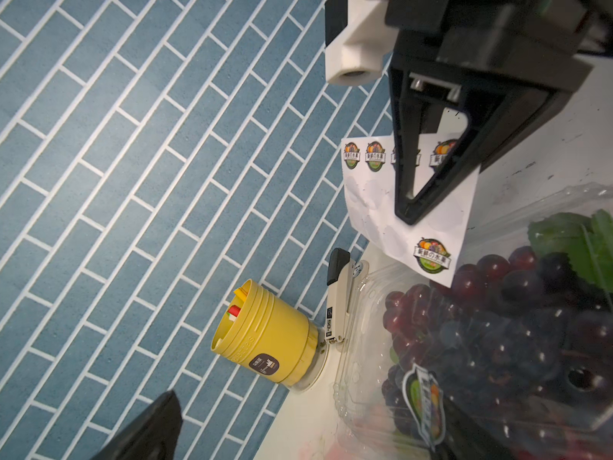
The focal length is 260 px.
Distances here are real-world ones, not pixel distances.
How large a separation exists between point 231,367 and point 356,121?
1.618ft

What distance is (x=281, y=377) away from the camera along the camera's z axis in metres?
0.362

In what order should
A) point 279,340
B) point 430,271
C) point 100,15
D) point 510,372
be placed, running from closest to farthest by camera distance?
point 510,372 < point 430,271 < point 279,340 < point 100,15

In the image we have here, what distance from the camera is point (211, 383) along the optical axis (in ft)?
1.402

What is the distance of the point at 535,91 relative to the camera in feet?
0.321

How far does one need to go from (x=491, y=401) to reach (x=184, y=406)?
46.1 cm

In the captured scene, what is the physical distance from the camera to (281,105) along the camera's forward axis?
0.485 metres

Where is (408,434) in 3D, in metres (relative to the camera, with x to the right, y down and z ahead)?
(0.060, 0.112, 0.146)

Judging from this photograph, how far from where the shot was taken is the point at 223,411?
1.404ft

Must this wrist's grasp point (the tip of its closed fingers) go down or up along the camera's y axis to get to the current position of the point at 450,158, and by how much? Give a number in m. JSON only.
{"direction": "up", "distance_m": 0.087}

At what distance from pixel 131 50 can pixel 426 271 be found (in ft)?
1.691

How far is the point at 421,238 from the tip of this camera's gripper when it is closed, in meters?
0.106

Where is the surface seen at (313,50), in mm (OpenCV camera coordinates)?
(11, -315, 507)

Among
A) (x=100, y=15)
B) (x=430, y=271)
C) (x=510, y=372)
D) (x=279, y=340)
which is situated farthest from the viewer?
(x=100, y=15)

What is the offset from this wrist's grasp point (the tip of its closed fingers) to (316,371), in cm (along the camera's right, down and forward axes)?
(1.7, 14.2, 28.2)

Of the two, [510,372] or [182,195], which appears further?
[182,195]

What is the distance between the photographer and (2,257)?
0.350 metres

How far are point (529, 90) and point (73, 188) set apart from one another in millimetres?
514

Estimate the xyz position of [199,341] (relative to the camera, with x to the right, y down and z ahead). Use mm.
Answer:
(-183, 179, 426)

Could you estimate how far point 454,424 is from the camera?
0.072 meters

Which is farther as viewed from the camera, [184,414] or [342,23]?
[184,414]

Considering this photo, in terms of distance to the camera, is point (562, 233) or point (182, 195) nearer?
point (562, 233)

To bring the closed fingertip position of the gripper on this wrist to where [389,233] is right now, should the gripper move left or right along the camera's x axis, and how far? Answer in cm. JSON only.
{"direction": "right", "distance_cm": 5.6}

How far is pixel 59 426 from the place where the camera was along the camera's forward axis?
36.2cm

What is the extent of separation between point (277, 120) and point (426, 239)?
0.401 metres

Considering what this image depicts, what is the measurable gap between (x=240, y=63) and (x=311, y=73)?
130 millimetres

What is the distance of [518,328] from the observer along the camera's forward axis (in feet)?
0.422
